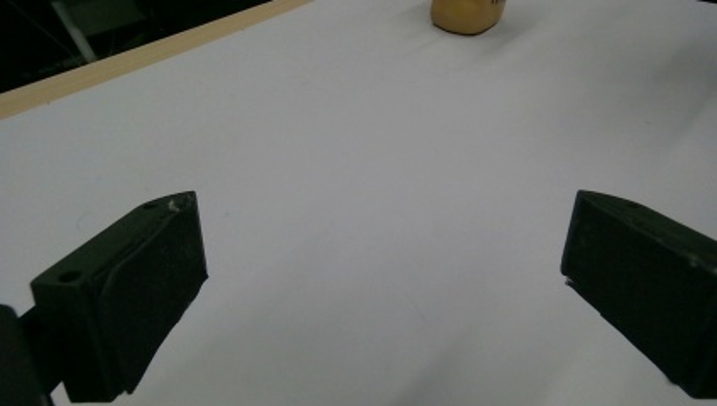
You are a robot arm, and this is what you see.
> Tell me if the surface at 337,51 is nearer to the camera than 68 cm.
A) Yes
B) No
A) Yes
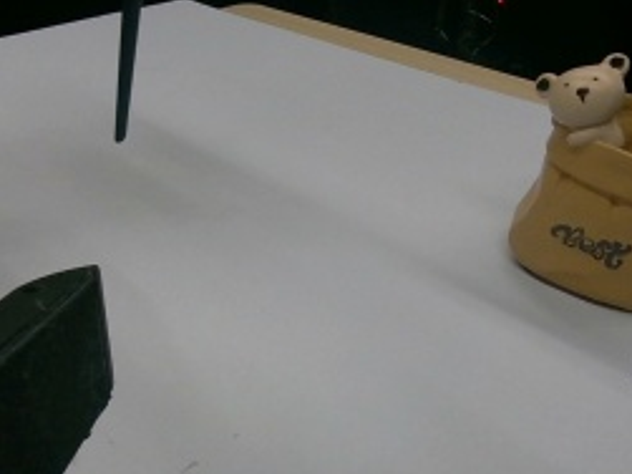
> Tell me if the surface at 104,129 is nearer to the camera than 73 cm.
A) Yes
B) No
A) Yes
